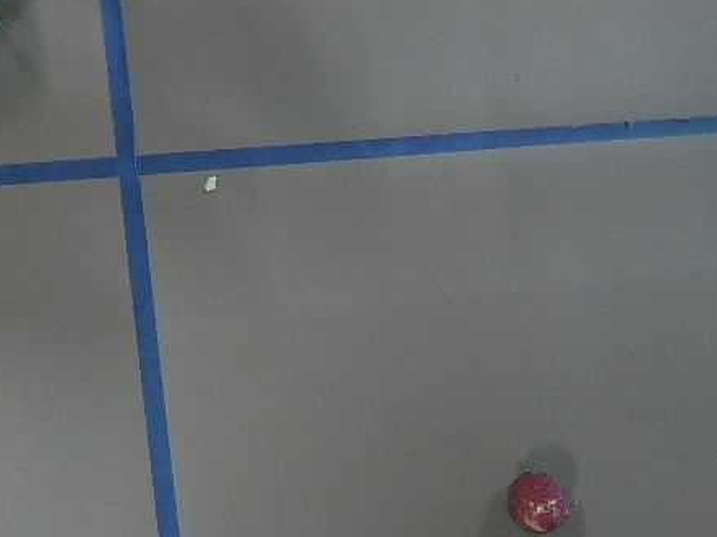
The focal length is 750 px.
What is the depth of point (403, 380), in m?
0.391
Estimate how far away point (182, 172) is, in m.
0.374
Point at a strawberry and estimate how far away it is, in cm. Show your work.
Position in the image: (540, 505)
Edge pixels: (515, 481), (558, 524)
Span in the image = √((558 - 515)² + (524 - 481)²) = 61 px
Physical span ≈ 3.0 cm
Depth = focal length × physical span / span in the image = 750 × 3.0 / 61 = 36.9 cm
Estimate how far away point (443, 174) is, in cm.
39.6
